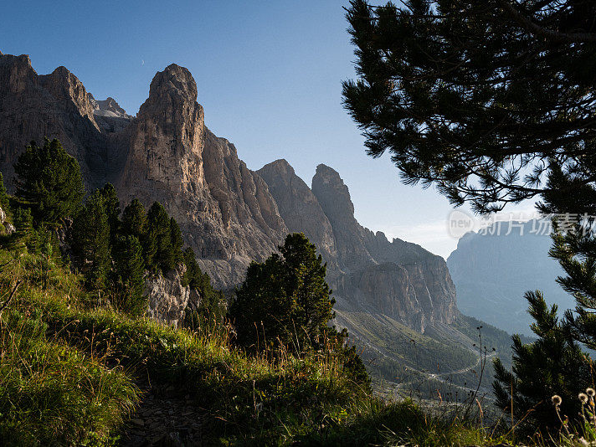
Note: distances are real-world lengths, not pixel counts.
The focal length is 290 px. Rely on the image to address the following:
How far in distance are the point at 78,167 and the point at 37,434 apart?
2883cm

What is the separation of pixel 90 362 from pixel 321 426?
261 centimetres

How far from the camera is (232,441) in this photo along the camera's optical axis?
105 inches

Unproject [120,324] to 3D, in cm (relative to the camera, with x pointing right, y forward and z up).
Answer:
(-300, 500, -171)

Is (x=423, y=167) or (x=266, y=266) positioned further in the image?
(x=266, y=266)

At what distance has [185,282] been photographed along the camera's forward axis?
40.7 m

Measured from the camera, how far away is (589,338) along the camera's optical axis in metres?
5.86

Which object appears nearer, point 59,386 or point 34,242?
point 59,386

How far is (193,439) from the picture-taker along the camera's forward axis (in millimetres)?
3019

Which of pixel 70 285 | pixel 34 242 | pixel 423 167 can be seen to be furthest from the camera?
pixel 34 242

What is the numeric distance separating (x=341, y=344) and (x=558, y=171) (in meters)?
5.16

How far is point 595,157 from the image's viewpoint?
18.7 feet

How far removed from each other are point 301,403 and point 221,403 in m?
0.93

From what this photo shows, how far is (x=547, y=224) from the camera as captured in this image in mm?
6800

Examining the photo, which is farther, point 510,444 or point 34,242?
point 34,242

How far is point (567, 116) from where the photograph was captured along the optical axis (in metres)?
4.84

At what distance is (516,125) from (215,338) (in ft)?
19.6

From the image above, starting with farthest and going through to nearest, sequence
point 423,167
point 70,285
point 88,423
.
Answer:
point 70,285 → point 423,167 → point 88,423

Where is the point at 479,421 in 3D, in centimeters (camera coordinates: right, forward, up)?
(170, 275, -186)

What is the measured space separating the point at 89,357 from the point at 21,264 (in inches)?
176

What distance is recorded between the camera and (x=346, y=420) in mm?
2848

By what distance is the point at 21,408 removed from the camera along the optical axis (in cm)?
248

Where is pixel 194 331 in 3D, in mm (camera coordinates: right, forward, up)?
(-1855, 5295, -1930)
